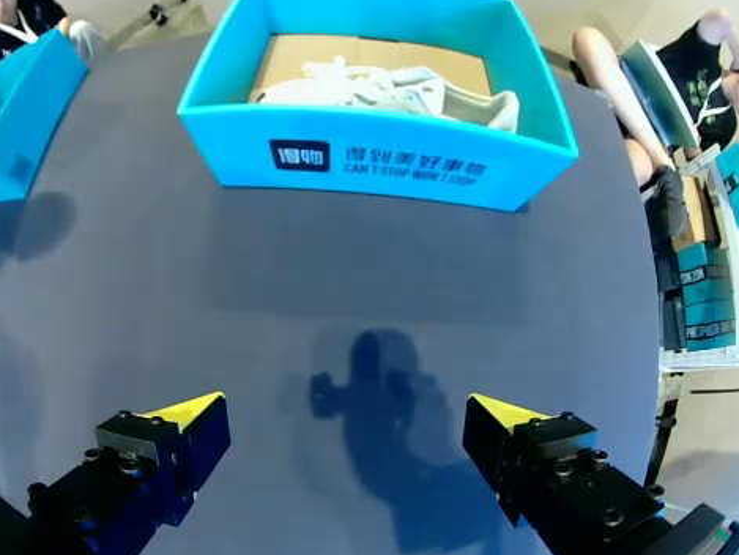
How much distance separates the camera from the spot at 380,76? 296 millimeters
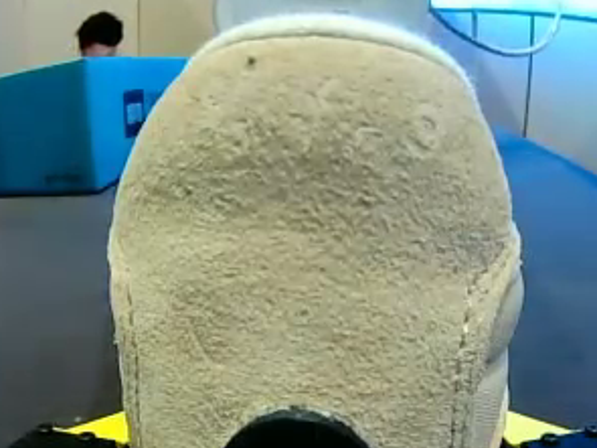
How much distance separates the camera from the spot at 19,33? 1906 millimeters
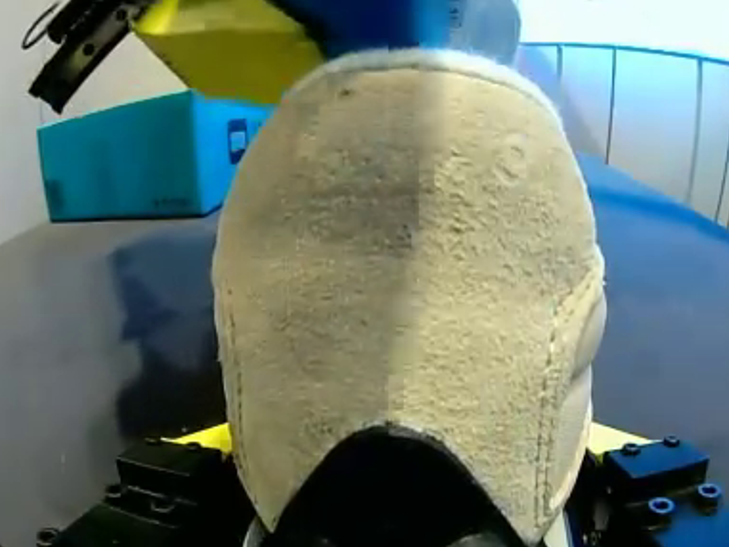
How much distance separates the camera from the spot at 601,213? 407 millimeters
